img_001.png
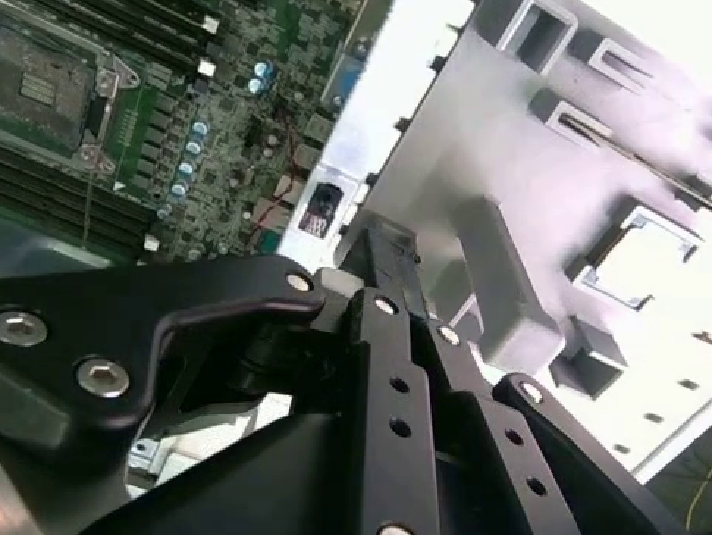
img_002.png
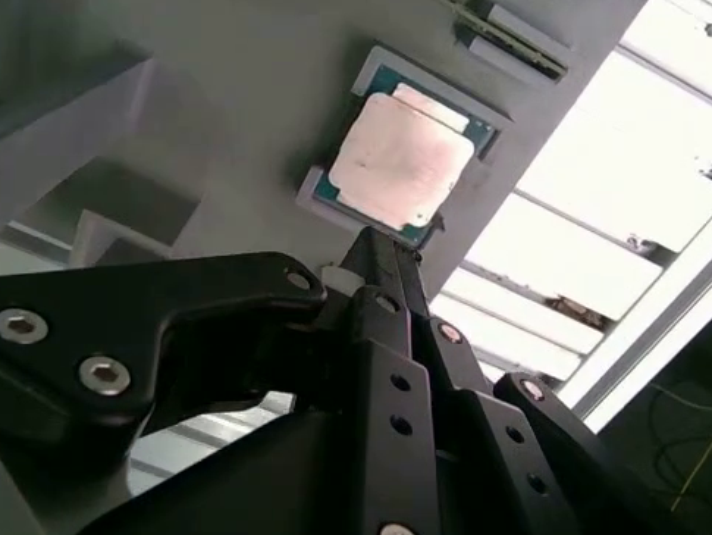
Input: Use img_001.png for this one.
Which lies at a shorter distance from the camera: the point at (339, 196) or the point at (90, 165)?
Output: Comparing the point at (339, 196) with the point at (90, 165), the nearer to the camera is the point at (339, 196).
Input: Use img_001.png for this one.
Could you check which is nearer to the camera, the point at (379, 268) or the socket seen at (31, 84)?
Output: From the camera's viewpoint, the closer of the point at (379, 268) and the socket seen at (31, 84) is the point at (379, 268).
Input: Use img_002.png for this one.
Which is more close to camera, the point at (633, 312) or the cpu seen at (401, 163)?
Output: Between the cpu seen at (401, 163) and the point at (633, 312), the nearer to the camera turns out to be the cpu seen at (401, 163).
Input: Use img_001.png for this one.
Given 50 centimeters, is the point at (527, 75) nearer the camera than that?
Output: Yep.
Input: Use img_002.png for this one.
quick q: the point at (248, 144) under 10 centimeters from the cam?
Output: Nope.
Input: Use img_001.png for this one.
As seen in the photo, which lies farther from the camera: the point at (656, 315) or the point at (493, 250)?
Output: Comparing how far the point at (656, 315) and the point at (493, 250) are from the camera, the farther is the point at (656, 315).
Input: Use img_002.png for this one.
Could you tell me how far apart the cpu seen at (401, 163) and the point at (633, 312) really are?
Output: As the crow flies, the cpu seen at (401, 163) to the point at (633, 312) is 13.5 centimeters.
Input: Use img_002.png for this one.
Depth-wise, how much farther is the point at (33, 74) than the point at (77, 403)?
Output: Along the optical axis, the point at (33, 74) is offset behind the point at (77, 403) by 15.0 centimeters.
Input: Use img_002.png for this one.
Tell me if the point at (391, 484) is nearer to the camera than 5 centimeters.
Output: Nope.
